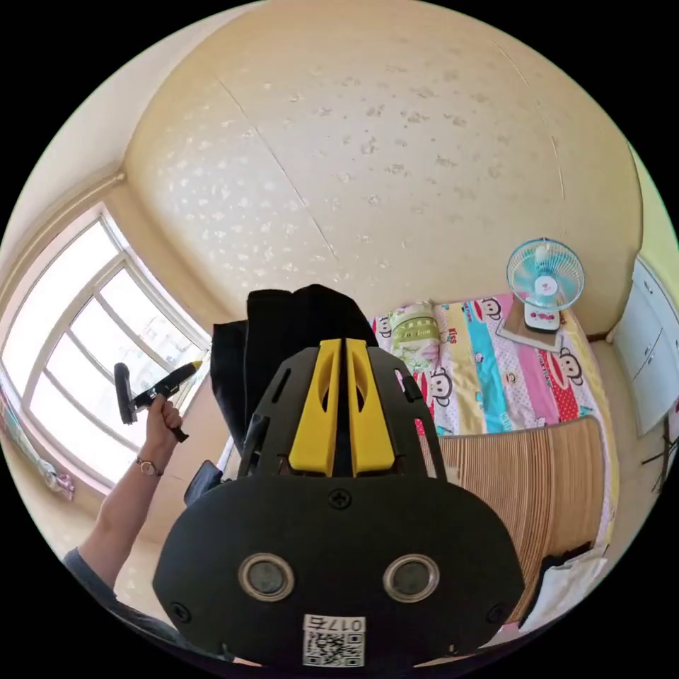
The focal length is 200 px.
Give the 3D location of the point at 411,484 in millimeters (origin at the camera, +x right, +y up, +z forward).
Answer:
(20, -39, 47)

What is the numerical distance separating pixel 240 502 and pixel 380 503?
0.126ft

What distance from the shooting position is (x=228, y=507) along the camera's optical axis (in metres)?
0.04

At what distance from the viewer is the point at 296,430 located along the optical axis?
2.72 inches

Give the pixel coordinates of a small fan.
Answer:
(544, 280)

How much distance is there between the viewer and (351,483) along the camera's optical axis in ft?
0.16

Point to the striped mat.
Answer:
(523, 481)

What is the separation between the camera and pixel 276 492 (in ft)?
0.15

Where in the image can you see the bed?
(496, 382)

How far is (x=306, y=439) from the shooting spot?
0.07 m

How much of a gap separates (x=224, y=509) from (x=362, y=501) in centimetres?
3.8

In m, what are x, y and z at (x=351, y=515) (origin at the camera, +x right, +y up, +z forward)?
(0.002, -0.043, 0.041)

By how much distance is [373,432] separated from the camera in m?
0.07

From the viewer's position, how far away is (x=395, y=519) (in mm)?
39

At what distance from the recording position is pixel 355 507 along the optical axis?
4.2 centimetres

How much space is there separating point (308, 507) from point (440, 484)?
1.50 inches
